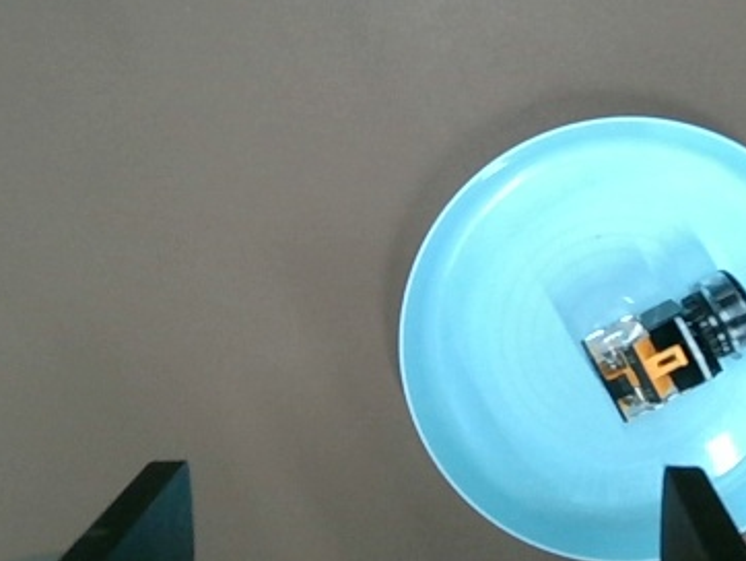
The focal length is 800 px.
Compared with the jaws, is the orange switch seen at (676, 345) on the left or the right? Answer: right
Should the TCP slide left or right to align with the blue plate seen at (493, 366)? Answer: right
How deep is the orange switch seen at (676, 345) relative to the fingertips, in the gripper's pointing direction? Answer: 14.5 centimeters
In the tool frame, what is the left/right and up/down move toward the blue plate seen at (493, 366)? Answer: 1.7 centimeters right; 2.2 centimeters down
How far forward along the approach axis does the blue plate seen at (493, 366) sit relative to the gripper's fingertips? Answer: 17.7 centimeters
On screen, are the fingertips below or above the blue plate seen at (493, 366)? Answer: below
